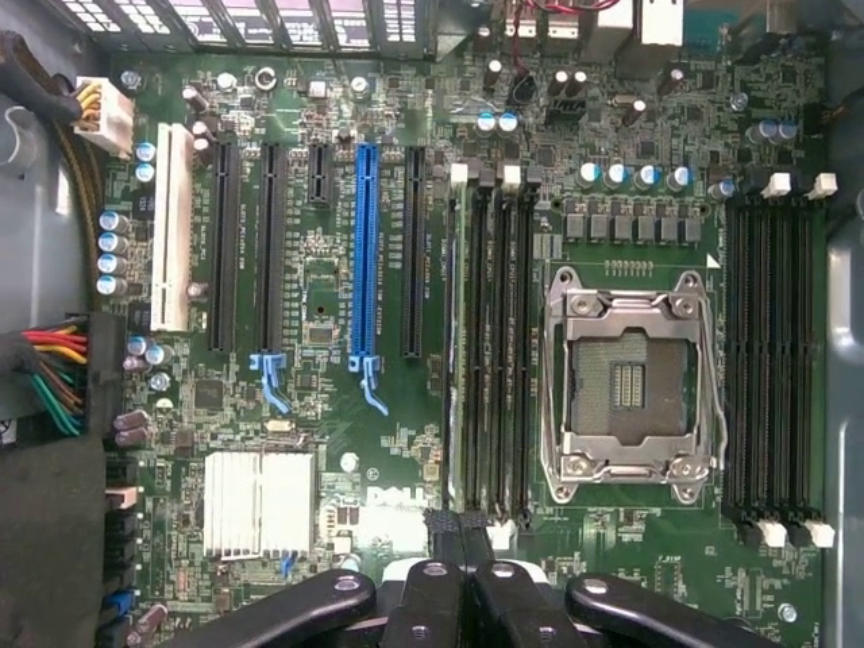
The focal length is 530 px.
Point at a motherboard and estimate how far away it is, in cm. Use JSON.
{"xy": [478, 280], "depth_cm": 23.4}
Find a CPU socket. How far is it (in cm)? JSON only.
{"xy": [631, 392], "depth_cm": 23.4}
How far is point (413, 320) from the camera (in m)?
0.232
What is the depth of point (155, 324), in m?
0.217
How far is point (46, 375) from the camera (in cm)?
19.0
